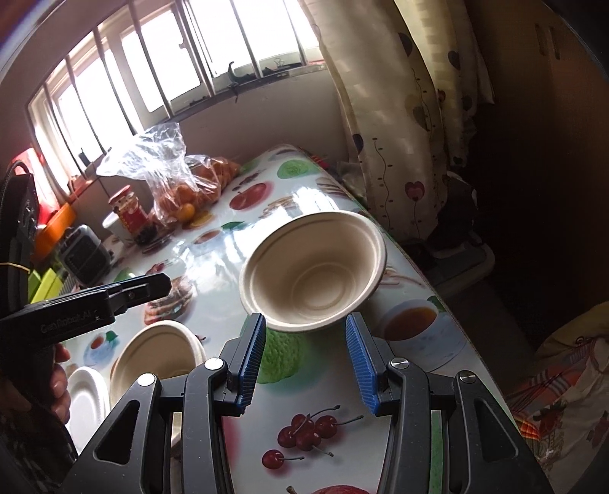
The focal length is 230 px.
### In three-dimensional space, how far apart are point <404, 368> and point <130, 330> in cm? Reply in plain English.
approx 36.5 cm

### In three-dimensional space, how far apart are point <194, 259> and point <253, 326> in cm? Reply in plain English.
approx 28.4 cm

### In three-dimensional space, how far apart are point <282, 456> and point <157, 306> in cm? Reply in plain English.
approx 26.7 cm

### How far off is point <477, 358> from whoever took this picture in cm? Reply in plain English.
Point <477, 358> sits about 14.1 cm away.

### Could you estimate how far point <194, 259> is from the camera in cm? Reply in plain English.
Around 34.4 cm.

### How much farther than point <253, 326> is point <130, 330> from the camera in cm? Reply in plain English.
Point <130, 330> is farther by 16.6 cm.

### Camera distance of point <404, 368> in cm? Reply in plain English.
7.2 cm.

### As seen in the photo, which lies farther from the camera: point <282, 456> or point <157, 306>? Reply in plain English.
My answer is point <157, 306>.

